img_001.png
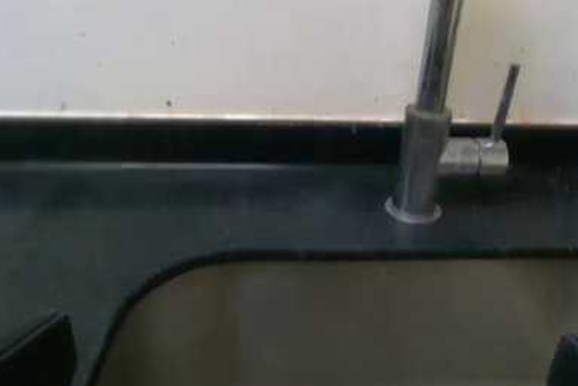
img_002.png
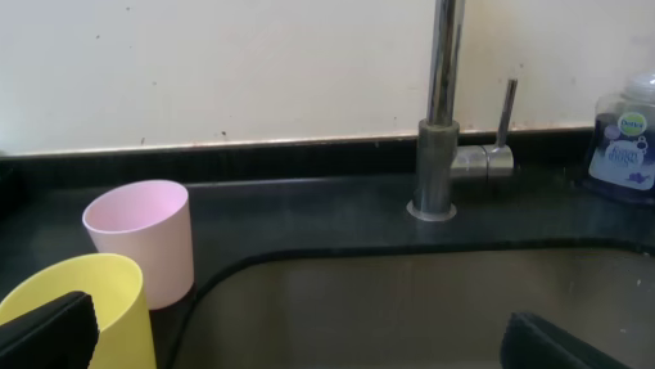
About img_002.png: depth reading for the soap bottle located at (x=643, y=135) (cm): 35.7
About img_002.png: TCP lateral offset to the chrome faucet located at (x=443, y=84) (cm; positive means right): 10.6
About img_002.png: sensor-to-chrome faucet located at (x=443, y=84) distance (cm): 36.4
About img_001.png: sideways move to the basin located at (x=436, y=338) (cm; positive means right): 6.5
